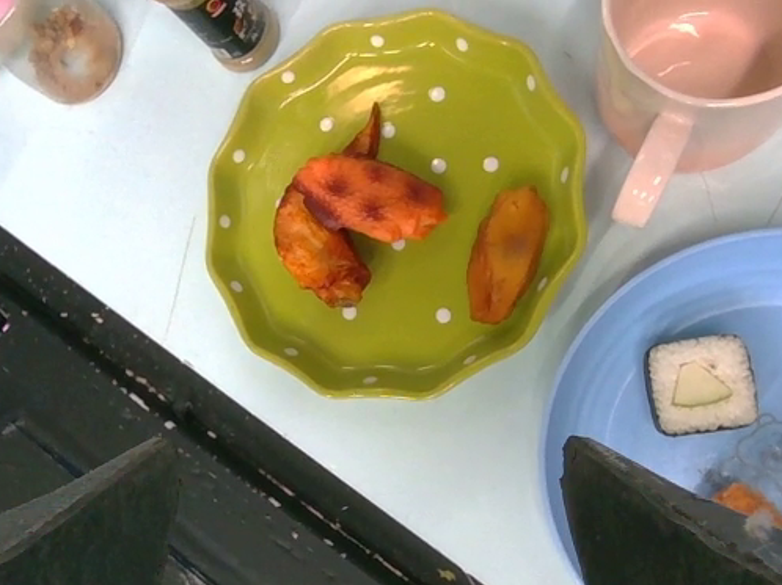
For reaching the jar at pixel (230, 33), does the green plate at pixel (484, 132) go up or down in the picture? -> up
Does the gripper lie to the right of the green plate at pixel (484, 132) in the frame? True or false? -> false
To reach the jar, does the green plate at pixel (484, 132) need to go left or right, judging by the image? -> left
